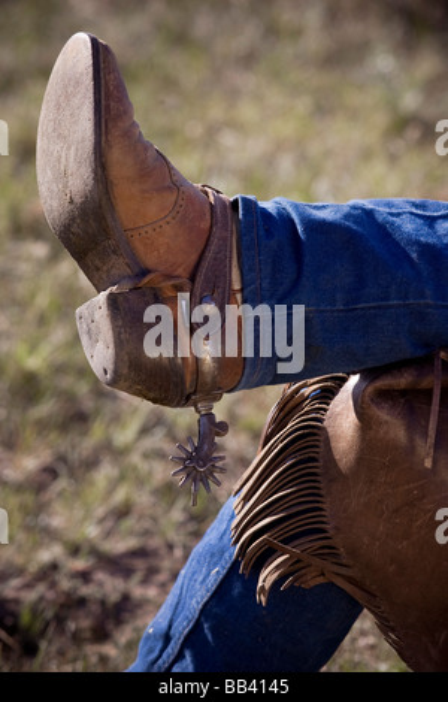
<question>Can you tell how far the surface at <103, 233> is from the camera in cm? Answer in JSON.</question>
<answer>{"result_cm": 103.3}</answer>
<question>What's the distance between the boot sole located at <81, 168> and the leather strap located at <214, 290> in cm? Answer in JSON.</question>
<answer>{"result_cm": 13.0}</answer>
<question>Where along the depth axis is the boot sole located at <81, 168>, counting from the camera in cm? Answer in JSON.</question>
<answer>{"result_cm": 102.7}</answer>
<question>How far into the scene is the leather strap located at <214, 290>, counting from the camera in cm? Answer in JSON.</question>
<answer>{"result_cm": 102.6}</answer>
